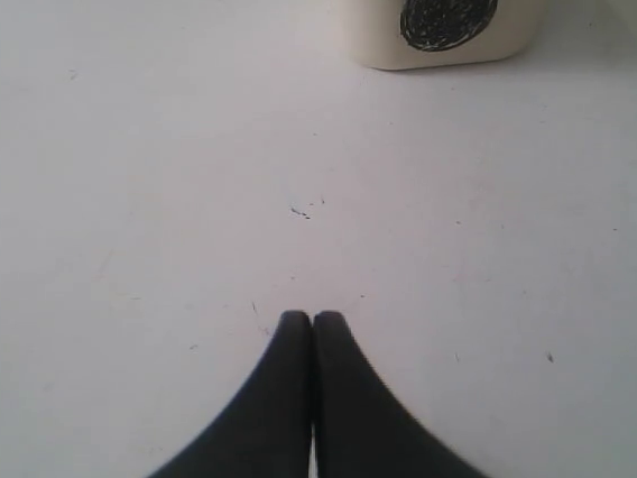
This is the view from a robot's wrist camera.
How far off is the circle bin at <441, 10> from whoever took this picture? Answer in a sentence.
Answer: The circle bin at <441, 10> has a depth from the camera of 0.378 metres.
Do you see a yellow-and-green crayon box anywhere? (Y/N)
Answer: N
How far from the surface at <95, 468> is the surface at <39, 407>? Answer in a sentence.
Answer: Taking depth into account, the surface at <39, 407> and the surface at <95, 468> are 0.041 metres apart.
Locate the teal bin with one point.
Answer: The camera can't see the teal bin from here.
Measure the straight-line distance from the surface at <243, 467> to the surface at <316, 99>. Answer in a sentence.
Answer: Between the surface at <243, 467> and the surface at <316, 99>, the distance is 0.365 metres.
